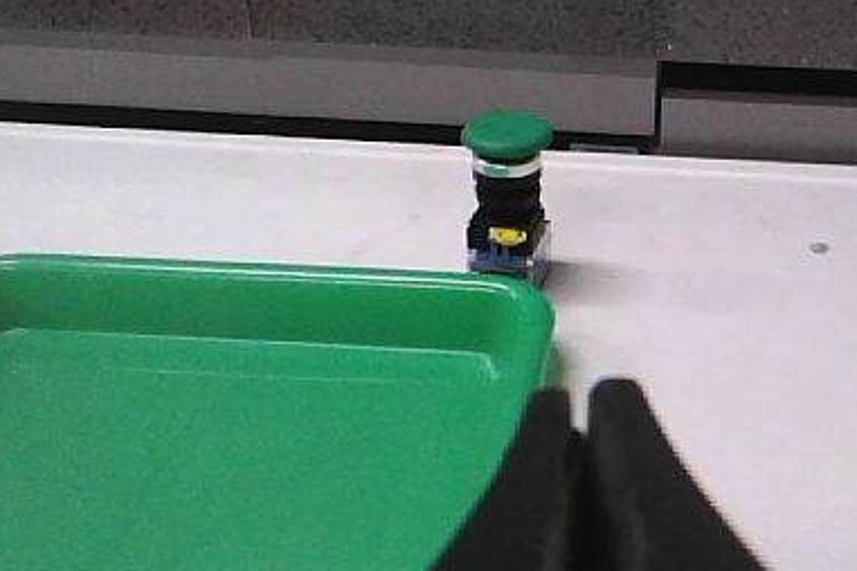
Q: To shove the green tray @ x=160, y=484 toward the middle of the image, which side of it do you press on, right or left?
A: left
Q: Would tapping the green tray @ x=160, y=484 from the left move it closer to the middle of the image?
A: yes
